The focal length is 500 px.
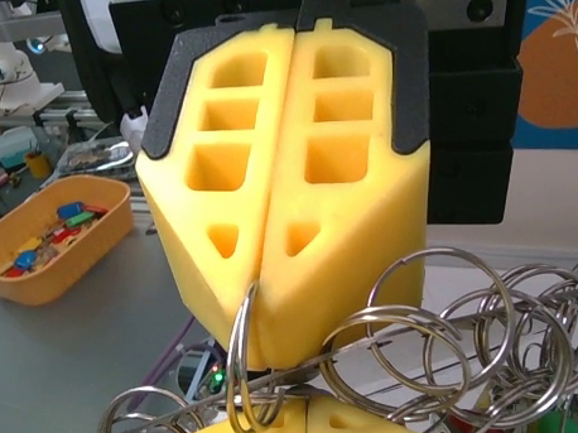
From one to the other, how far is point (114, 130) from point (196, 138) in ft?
3.668

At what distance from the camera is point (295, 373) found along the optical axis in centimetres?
7.5

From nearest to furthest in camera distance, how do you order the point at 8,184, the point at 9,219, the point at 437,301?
the point at 437,301 < the point at 9,219 < the point at 8,184

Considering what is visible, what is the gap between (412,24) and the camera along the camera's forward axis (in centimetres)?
9.4

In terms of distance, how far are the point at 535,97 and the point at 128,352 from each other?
60.0 cm

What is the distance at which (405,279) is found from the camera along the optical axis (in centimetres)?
8.4

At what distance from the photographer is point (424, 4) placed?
11.8 centimetres

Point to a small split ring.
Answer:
(242, 361)

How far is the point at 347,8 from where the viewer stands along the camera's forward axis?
10.1 cm

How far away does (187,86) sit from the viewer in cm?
9.5

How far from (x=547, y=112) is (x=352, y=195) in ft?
2.129

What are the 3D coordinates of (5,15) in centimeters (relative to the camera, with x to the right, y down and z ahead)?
(-42.7, -30.2, 77.0)

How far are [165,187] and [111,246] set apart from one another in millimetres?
740

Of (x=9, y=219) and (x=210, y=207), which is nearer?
(x=210, y=207)

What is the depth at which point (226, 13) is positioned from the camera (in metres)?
0.119

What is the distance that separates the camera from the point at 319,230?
2.85 inches

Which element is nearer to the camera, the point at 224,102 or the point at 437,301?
the point at 224,102

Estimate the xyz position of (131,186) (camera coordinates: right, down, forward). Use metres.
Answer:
(-0.289, -0.055, 0.925)
